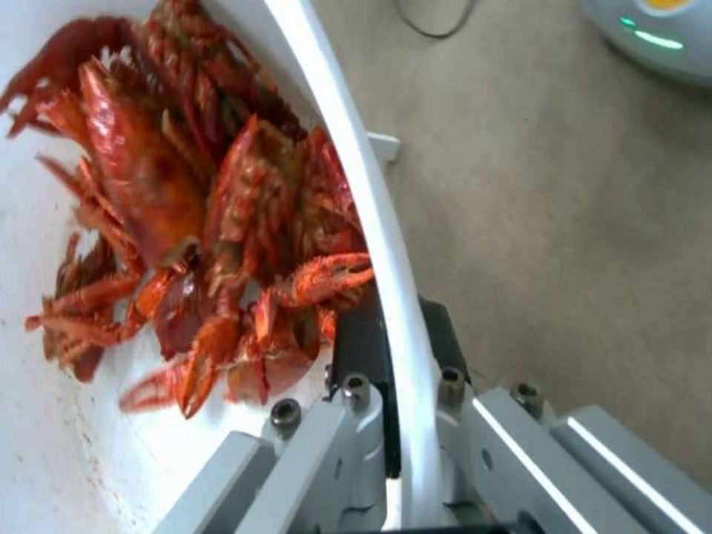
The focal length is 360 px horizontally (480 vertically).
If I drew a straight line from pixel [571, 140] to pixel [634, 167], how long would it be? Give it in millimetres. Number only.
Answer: 118
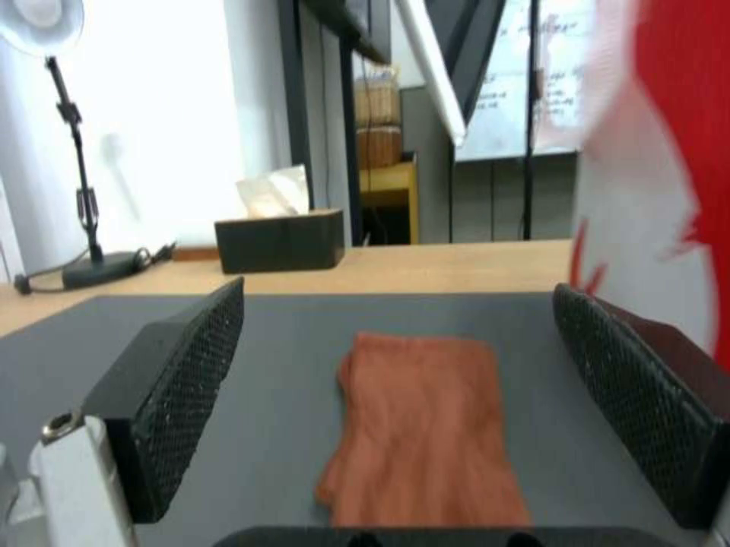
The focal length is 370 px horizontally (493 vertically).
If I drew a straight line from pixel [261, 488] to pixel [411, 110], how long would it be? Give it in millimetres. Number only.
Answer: 2404
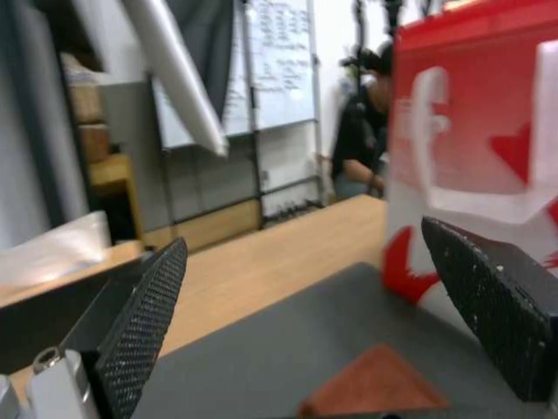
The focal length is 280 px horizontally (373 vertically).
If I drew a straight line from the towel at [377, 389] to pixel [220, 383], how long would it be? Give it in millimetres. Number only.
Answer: 172
